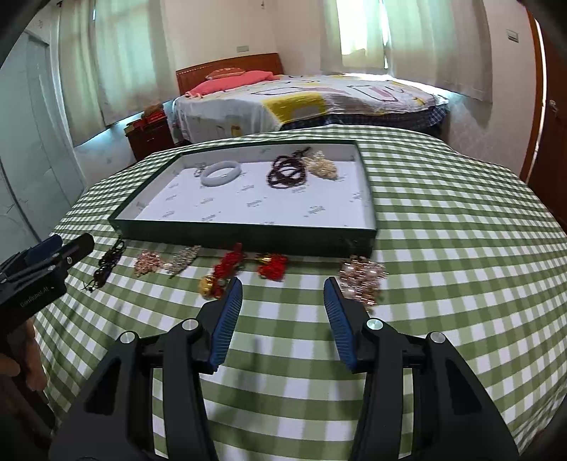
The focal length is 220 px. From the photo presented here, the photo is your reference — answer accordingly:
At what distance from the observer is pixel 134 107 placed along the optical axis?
1667 mm

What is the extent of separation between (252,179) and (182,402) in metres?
0.303

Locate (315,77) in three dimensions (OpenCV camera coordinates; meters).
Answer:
(0.288, -1.377, 1.631)

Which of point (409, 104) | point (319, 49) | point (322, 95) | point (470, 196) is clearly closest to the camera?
point (470, 196)

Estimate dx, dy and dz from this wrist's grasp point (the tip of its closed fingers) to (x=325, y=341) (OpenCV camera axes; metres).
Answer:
(0.028, 0.041, 0.006)

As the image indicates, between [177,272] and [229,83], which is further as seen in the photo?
[229,83]

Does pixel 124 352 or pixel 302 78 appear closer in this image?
pixel 124 352

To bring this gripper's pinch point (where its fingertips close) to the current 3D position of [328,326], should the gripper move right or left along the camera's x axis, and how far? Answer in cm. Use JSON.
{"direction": "right", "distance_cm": 3.1}

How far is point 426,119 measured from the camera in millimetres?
1013

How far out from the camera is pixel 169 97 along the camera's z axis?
182.2cm

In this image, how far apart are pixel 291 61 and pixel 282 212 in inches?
111.55

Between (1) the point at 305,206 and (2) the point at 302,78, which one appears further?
(2) the point at 302,78

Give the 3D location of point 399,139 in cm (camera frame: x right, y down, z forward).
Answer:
(28.5, -22.0, 45.3)

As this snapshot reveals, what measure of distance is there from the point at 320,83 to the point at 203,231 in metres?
1.231

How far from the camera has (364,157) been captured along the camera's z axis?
1.115ft

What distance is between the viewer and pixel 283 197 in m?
0.270

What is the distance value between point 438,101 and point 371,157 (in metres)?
1.355

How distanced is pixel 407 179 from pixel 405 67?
159.9 cm

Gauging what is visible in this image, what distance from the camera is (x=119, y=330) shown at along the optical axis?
14.7 centimetres

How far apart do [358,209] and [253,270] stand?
0.434 feet

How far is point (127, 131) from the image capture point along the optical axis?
1.568 metres

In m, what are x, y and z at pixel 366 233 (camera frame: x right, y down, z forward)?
(0.065, 0.004, 0.163)

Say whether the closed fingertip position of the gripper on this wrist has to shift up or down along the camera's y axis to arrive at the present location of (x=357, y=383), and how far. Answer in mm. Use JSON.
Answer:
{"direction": "down", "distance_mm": 62}

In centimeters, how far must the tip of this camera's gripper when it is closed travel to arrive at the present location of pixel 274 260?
5.7

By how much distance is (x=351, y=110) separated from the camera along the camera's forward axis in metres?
0.709

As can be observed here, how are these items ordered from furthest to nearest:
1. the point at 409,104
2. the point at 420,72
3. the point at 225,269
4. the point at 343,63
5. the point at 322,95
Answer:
the point at 343,63 → the point at 420,72 → the point at 409,104 → the point at 322,95 → the point at 225,269

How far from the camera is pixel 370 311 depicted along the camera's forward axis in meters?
0.147
